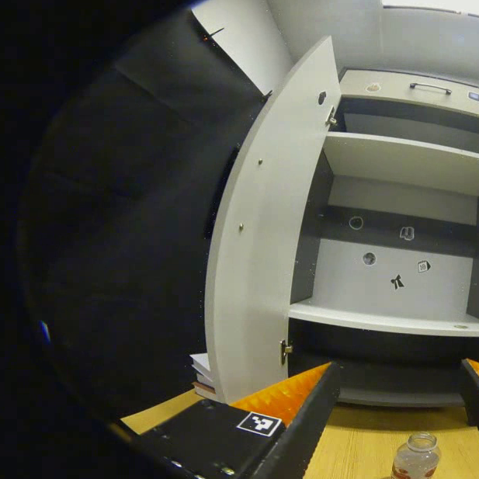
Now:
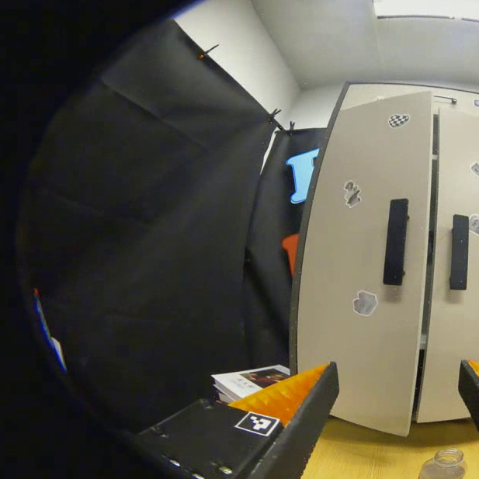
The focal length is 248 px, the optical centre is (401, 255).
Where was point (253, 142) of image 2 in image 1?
[245, 122]
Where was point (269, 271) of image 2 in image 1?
hidden
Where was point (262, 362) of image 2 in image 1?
hidden
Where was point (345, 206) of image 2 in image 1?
moved
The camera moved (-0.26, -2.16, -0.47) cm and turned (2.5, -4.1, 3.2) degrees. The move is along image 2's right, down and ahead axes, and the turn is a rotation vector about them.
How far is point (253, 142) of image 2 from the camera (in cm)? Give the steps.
Match in image 1: (245, 122)
Lens distortion: too large to triangulate
Depth ~ 87.9 cm
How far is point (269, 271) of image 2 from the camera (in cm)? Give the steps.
Match in image 1: hidden, so can't triangulate
Depth ~ 92.0 cm
